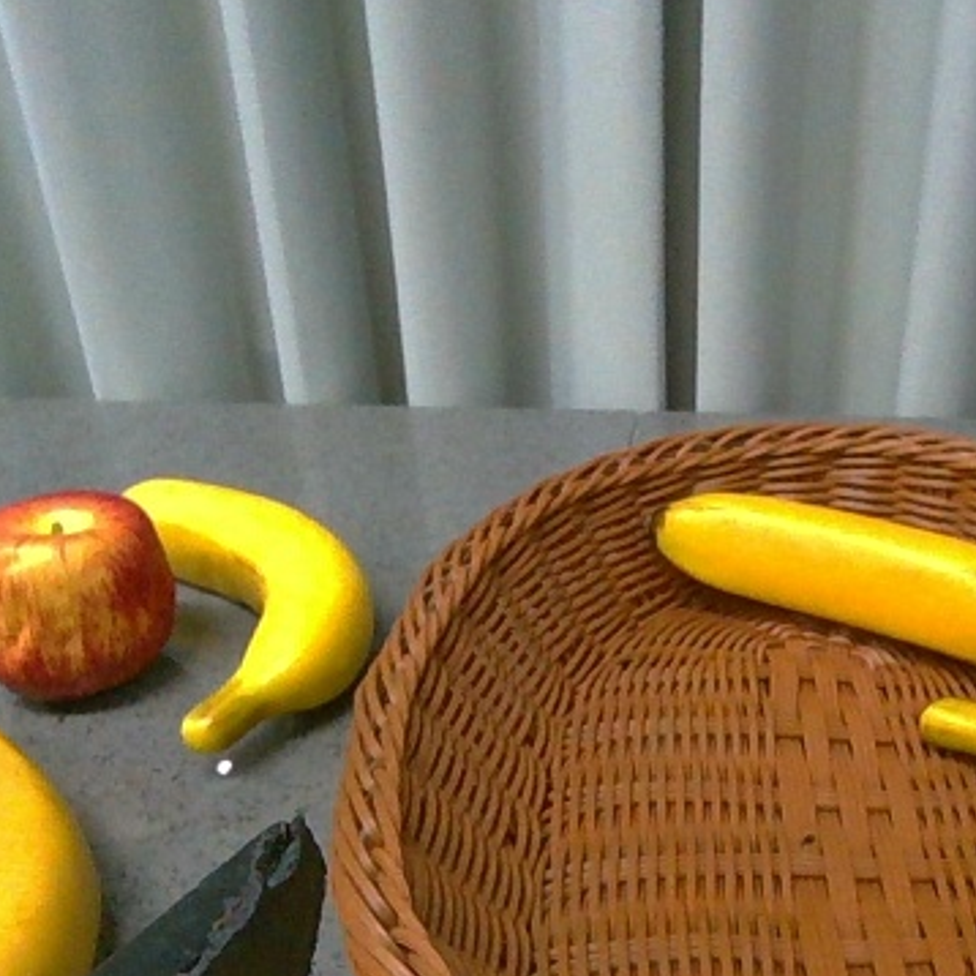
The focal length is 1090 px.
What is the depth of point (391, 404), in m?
0.667
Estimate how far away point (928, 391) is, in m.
0.629
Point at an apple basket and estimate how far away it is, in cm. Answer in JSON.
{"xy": [702, 939], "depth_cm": 27.7}
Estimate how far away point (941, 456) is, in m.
0.401
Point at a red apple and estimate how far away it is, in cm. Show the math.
Location: (66, 571)
Edge pixels: (48, 493), (88, 694)
Span in pixels = √((88 - 48)² + (694 - 493)²) = 205 px
Real span ≈ 7.2 cm
Depth = focal length · real span / span in pixels = 1090 · 7.2 / 205 = 38.3 cm
